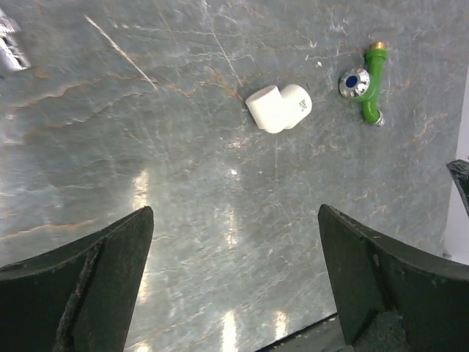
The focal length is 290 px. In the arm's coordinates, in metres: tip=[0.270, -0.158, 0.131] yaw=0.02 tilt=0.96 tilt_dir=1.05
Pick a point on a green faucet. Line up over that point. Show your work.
Green faucet: pixel (360, 84)
Spot straight below the gripper: (154, 188)
Gap right in the picture ≈ 0.245 m
Gap up in the picture ≈ 0.110 m
Picture right, in the arm's axes = (cos(yaw), sin(yaw)) = (cos(0.02), sin(0.02)) = (1.000, 0.020)
Picture up, in the arm's axes = (-sin(yaw), cos(yaw)) = (-0.020, 1.000)
Move = gap right * picture right + gap up * picture up = 0.245 * (1.000, 0.020) + 0.110 * (-0.020, 1.000) = (0.243, 0.115) m
Goal = tip + move = (0.270, -0.158) + (0.243, 0.115) = (0.513, -0.043) m
Distance to move = sqrt(0.243^2 + 0.115^2) = 0.269 m
Lined up to begin with (within 0.02 m)? 0.269 >= 0.02, so no
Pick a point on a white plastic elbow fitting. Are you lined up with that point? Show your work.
White plastic elbow fitting: pixel (277, 110)
Spot straight below the gripper: (154, 188)
Gap right in the picture ≈ 0.107 m
Gap up in the picture ≈ 0.069 m
Picture right, in the arm's axes = (cos(yaw), sin(yaw)) = (cos(0.02), sin(0.02)) = (1.000, 0.020)
Picture up, in the arm's axes = (-sin(yaw), cos(yaw)) = (-0.020, 1.000)
Move = gap right * picture right + gap up * picture up = 0.107 * (1.000, 0.020) + 0.069 * (-0.020, 1.000) = (0.106, 0.071) m
Goal = tip + move = (0.270, -0.158) + (0.106, 0.071) = (0.376, -0.087) m
Distance to move = sqrt(0.106^2 + 0.071^2) = 0.128 m
Lined up (within 0.02 m)? 0.128 >= 0.02, so no
